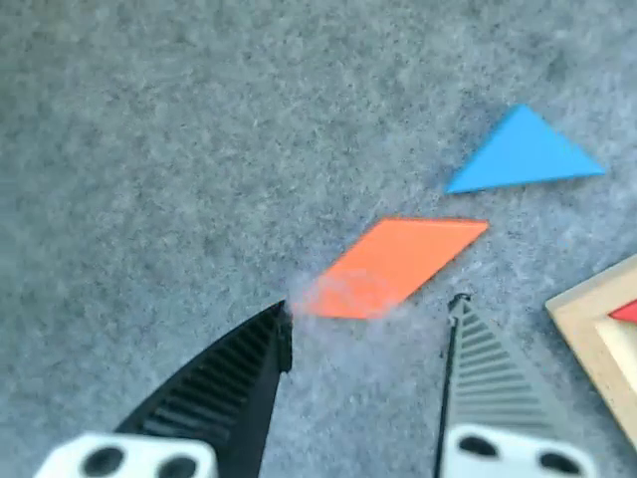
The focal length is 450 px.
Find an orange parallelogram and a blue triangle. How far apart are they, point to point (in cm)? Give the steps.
Orange parallelogram: pixel (398, 261), depth ~ 14.9 cm
Blue triangle: pixel (523, 153), depth ~ 13.7 cm
Gap across the image ~ 4.8 cm
Depth gap = 14.9 - 13.7 = 1.2 cm
Distance = sqrt(gap across the image**2 + depth gap**2) = sqrt(4.8**2 + 1.2**2) = 4.9 cm
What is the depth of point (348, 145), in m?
0.15
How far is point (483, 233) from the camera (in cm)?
15.3
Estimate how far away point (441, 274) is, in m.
0.16
